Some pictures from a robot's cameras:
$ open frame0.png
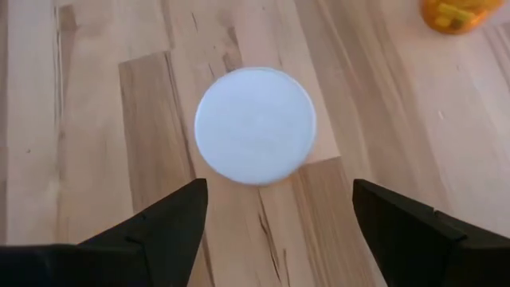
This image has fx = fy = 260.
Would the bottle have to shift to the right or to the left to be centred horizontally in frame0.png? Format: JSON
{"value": "left"}
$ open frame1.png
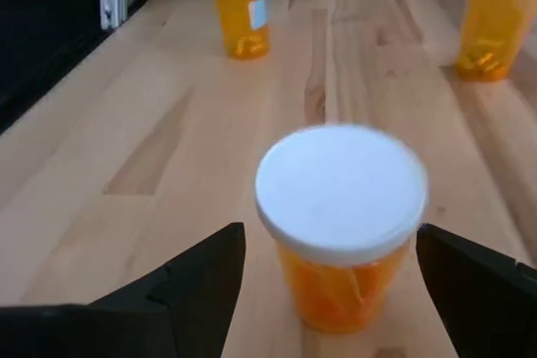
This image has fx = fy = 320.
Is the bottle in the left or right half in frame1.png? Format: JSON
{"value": "right"}
